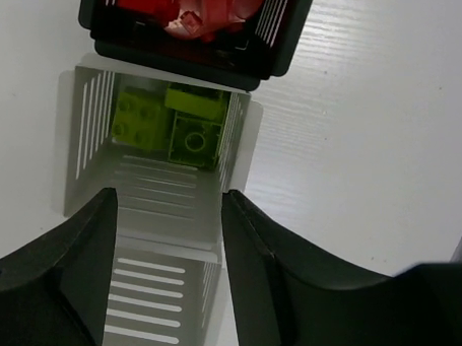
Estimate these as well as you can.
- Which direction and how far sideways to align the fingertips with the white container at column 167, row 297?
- Left: 0.1 inches.
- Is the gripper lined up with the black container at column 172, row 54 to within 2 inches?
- Yes.
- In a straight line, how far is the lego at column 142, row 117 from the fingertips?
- 4.7 inches.
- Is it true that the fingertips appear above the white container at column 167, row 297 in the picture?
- Yes.
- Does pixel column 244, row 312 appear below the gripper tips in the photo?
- Yes.
